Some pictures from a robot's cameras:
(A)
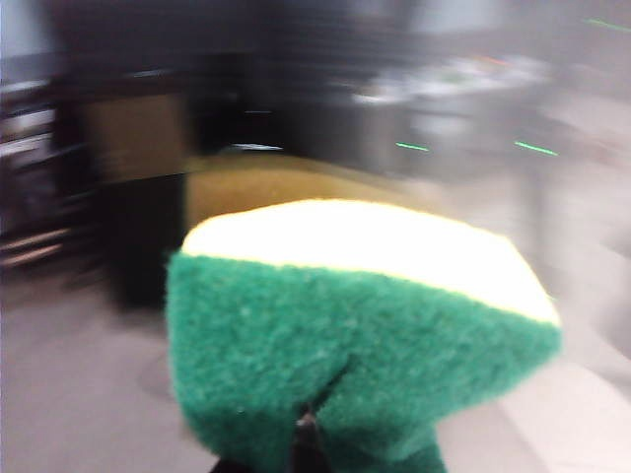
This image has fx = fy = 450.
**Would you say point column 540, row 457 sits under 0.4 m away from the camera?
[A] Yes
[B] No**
B

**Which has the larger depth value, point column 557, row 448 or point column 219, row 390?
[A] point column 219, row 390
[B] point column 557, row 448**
B

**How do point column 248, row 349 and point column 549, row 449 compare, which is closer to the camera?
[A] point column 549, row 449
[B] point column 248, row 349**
B

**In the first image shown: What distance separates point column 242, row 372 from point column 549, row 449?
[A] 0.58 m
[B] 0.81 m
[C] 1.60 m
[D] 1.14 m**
B

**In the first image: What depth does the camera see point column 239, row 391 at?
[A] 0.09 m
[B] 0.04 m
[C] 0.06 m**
A

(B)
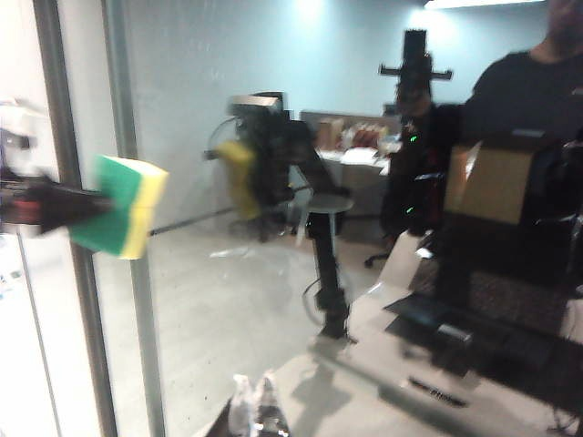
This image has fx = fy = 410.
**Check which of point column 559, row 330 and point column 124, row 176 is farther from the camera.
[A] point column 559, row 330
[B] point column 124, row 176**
A

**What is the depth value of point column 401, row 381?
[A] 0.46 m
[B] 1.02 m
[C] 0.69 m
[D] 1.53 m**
B

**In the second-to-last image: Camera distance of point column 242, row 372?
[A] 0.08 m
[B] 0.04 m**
A

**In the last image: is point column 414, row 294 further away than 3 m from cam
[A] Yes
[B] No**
B

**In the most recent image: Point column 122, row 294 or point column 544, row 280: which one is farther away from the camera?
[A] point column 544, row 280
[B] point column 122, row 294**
A

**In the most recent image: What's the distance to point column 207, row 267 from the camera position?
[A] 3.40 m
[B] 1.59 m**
A

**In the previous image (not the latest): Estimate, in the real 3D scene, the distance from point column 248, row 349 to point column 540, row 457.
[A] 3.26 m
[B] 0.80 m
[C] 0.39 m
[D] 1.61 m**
B

